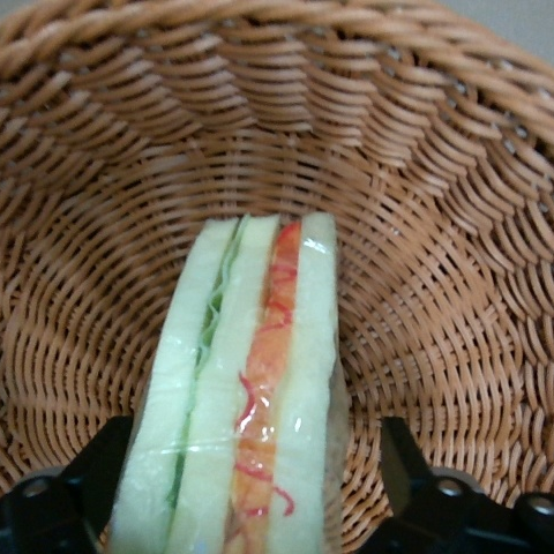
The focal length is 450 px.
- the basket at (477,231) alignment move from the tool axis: 7.7 cm to the right, then 7.1 cm up
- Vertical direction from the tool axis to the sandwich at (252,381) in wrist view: up
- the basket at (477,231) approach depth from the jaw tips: 0.7 cm
